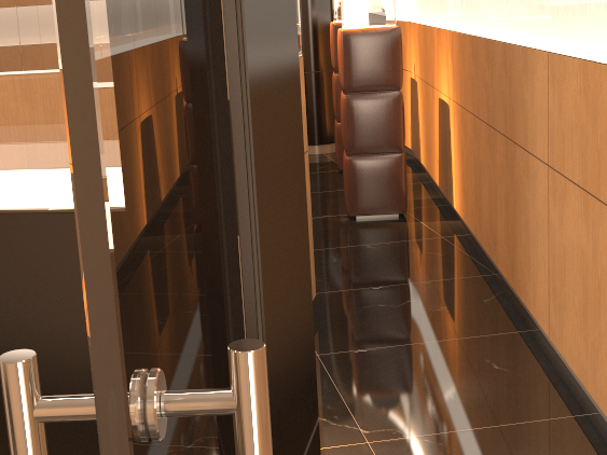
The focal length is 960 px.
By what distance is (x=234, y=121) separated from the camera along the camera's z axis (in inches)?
54.5

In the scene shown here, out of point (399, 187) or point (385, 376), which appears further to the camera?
point (399, 187)

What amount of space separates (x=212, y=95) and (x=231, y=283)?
26cm

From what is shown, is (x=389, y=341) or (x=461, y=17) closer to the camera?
(x=389, y=341)

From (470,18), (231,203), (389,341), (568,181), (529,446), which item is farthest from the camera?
(470,18)

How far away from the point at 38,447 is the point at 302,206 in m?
1.17

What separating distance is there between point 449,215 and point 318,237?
1162mm

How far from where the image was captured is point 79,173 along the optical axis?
522 millimetres

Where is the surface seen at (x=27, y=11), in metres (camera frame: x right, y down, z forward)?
(-0.41, -0.32, 1.41)

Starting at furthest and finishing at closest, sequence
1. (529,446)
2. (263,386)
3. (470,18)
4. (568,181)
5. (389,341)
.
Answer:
(470,18) → (389,341) → (568,181) → (529,446) → (263,386)

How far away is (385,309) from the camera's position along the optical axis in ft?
17.9

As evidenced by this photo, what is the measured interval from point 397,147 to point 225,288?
638 cm

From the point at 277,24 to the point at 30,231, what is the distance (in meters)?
0.52

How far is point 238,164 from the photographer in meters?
1.40

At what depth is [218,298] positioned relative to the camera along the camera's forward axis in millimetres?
1086

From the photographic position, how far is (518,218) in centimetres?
512

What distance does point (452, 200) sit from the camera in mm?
7475

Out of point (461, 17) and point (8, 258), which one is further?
point (461, 17)

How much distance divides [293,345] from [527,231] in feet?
11.3

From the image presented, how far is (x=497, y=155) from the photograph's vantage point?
557cm

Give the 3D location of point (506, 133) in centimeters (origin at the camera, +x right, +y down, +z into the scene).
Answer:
(111, -52, 529)

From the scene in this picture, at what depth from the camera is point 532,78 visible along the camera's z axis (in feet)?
15.1

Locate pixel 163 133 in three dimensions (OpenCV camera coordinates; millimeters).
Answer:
(-109, -73, 737)
